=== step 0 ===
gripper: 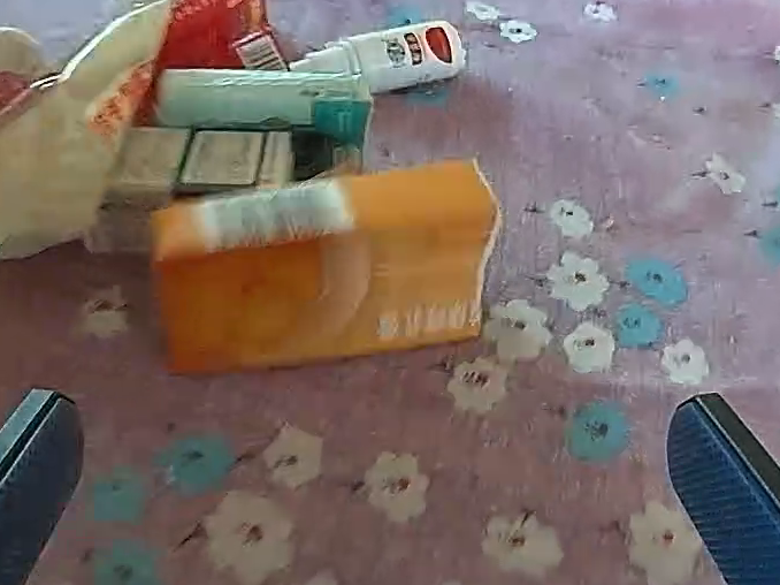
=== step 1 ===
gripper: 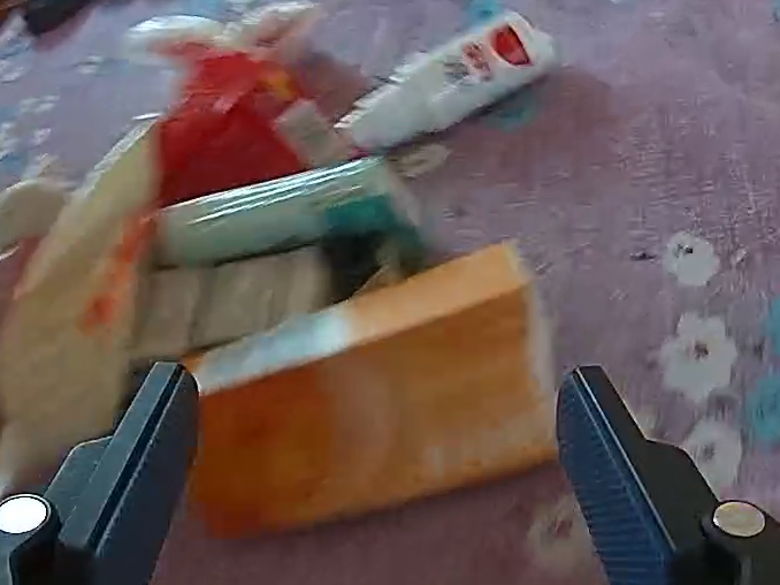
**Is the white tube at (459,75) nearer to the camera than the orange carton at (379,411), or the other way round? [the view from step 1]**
Of the orange carton at (379,411) and the white tube at (459,75), the one in front from the camera's view is the orange carton.

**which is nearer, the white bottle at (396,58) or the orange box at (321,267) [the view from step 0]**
Checking the white bottle at (396,58) against the orange box at (321,267), the one with less depth is the orange box.

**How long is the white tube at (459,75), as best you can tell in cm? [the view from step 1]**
The true length of the white tube at (459,75), not its pixel size, is 9.3 cm.

